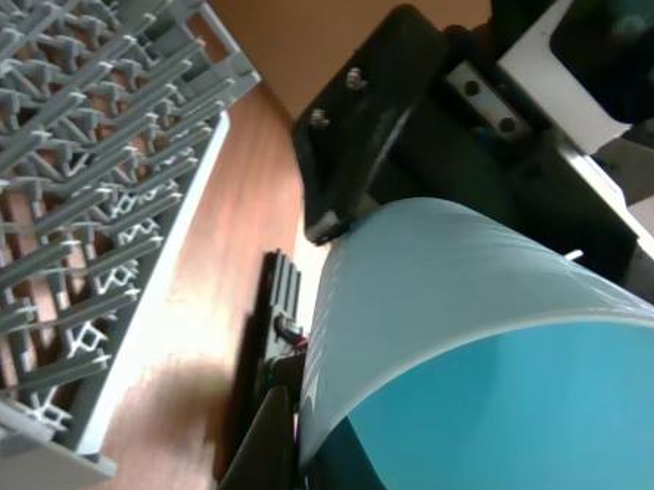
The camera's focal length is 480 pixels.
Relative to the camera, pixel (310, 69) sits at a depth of 82.7 cm.
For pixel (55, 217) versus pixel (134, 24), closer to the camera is pixel (55, 217).
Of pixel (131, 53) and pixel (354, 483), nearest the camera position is pixel (354, 483).
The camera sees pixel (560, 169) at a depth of 17.4 cm.
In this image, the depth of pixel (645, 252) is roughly 17.7 cm.
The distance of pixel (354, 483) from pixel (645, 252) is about 16.4 cm.
